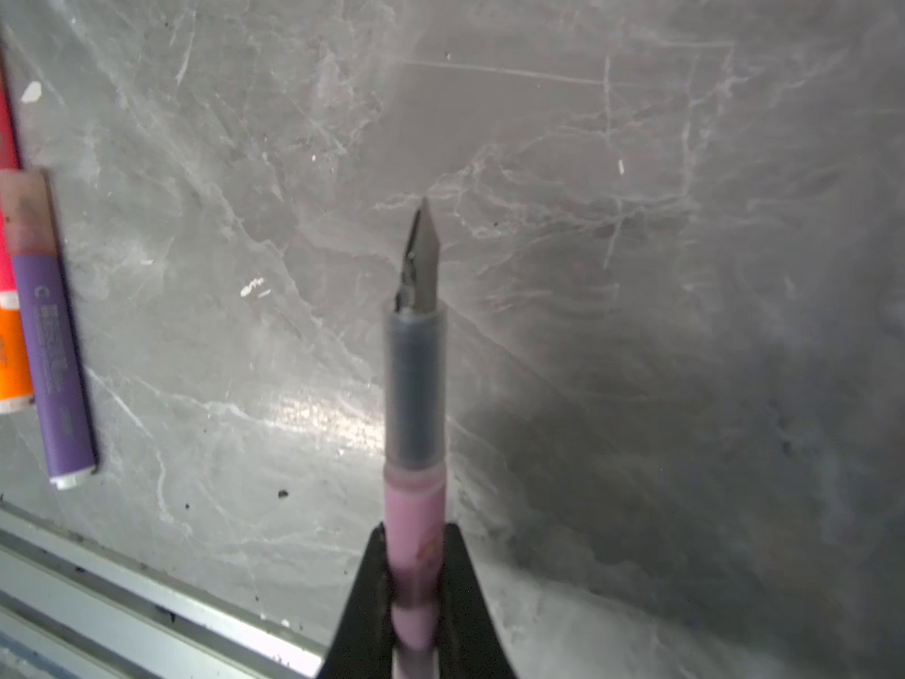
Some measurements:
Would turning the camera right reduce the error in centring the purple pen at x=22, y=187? no
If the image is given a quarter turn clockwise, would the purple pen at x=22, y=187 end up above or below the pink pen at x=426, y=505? above
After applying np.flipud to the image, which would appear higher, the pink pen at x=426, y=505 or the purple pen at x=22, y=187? the pink pen
